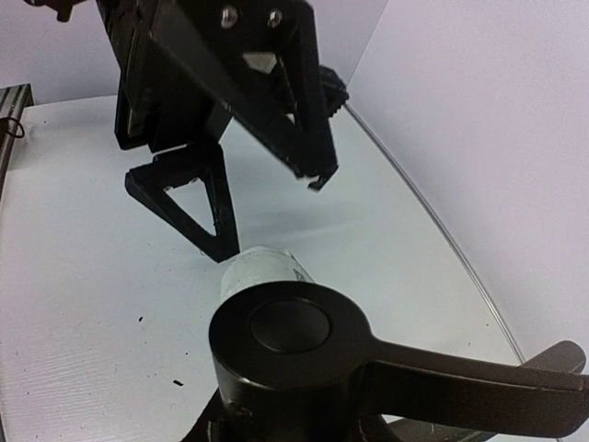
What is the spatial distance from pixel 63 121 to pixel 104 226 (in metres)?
0.255

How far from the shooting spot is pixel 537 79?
14.62 inches

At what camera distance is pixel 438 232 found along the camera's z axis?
550 mm

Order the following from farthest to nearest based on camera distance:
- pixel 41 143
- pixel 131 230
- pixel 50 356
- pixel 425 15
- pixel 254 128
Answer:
pixel 425 15 → pixel 41 143 → pixel 131 230 → pixel 50 356 → pixel 254 128

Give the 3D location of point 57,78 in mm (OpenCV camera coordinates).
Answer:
(-434, -269, 446)

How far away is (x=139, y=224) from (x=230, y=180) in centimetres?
15.4

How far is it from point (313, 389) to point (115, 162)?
1.549ft

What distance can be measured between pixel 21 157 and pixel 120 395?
1.266 feet

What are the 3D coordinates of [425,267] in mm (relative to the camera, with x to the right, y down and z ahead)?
(225, 75, 483)

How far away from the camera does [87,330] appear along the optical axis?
274 millimetres

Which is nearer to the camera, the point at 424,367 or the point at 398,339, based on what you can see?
the point at 424,367

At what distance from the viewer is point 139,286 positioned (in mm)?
325

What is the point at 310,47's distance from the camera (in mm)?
111

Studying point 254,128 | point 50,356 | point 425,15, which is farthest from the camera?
point 425,15

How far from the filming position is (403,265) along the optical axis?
18.52 inches

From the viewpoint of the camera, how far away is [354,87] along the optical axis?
2.514 feet

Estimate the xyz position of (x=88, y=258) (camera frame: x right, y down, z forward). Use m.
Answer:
(-0.234, 0.043, 0.322)

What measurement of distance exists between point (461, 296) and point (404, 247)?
133 mm

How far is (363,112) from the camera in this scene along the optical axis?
29.75 inches

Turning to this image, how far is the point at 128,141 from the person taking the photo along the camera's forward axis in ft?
0.552

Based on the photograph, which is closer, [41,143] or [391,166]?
[41,143]

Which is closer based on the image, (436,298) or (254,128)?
(254,128)

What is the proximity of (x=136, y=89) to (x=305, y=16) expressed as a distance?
78 millimetres
